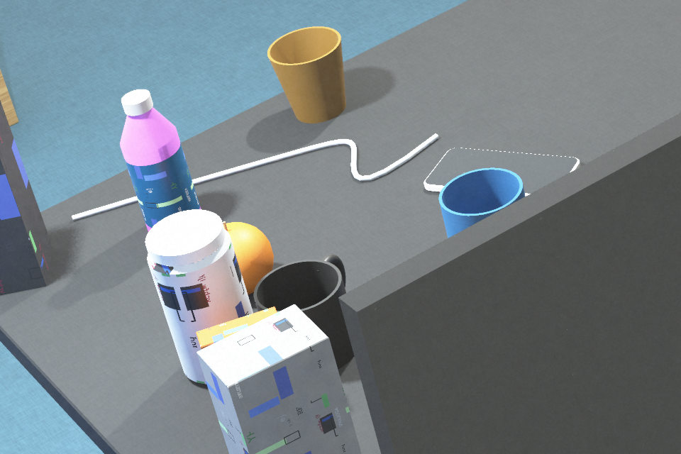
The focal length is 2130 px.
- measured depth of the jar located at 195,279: 1.9 metres
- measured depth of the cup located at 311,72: 2.3 metres
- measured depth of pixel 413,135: 2.3 metres
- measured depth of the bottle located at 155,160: 2.2 metres
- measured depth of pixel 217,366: 1.7 metres
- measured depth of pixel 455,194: 2.0 metres
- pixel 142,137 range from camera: 2.2 metres
